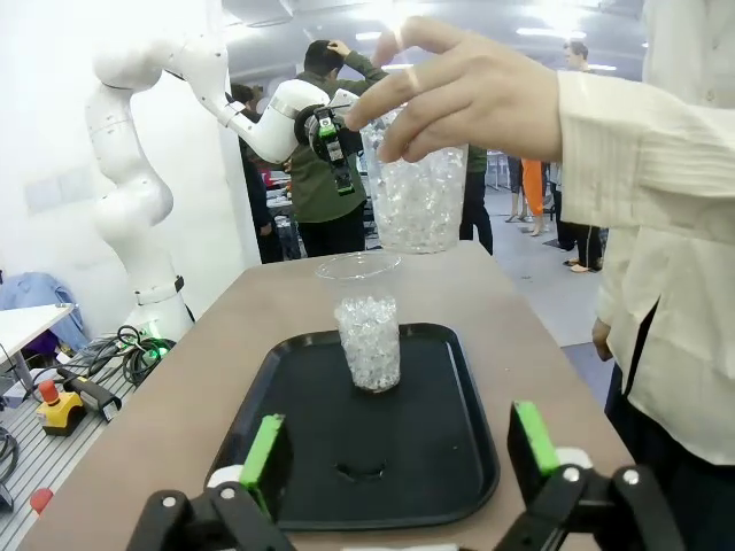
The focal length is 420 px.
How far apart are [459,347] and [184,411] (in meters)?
0.34

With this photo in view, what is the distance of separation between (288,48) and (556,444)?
18.944 feet

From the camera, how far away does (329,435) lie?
39.4 centimetres

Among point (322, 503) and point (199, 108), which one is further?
point (199, 108)

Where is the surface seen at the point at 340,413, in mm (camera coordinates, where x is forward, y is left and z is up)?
(426, 21, -131)

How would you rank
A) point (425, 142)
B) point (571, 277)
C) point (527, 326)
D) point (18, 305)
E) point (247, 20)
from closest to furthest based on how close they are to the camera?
point (425, 142) → point (527, 326) → point (18, 305) → point (571, 277) → point (247, 20)

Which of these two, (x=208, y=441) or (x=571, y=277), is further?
(x=571, y=277)

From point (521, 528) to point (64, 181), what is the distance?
2579mm

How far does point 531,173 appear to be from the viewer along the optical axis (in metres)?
4.08

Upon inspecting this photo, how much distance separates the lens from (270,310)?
0.74 meters

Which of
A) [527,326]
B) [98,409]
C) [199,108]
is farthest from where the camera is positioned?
[199,108]

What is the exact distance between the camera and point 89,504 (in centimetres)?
31.7

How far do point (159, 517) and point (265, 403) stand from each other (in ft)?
1.30

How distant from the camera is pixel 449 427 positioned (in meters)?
0.38

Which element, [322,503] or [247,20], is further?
[247,20]

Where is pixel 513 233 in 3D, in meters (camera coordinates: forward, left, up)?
(4.366, -1.683, 0.602)

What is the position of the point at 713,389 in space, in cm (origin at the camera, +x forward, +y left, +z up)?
(29.9, -35.0, -10.0)

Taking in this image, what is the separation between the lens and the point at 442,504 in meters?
0.29

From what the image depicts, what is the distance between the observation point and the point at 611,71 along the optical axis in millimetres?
5273

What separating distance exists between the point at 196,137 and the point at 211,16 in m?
0.66

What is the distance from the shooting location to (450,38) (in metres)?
0.23

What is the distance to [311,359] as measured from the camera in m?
0.55

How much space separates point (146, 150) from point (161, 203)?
1201 millimetres
